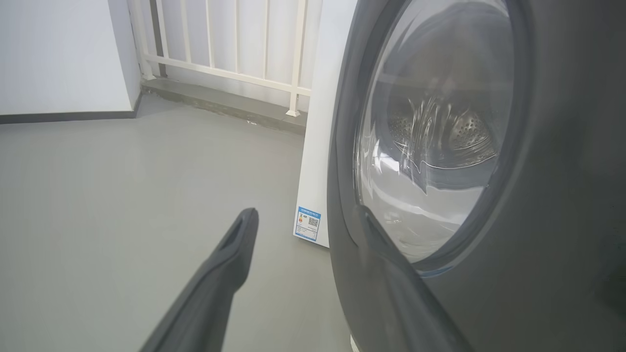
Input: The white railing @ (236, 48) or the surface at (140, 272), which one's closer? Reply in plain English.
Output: The surface at (140, 272) sits closer.
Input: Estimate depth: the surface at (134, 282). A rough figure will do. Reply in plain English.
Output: Looks like 540 mm.
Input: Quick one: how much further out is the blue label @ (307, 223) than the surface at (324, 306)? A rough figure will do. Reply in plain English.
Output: Looks like 99 mm.
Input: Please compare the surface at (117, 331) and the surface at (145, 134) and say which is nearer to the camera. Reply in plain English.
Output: That's the surface at (117, 331).
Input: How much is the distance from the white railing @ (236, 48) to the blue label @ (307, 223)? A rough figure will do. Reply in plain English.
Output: ~1099 mm
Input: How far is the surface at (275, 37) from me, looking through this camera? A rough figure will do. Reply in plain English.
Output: I'd say 1213 mm.
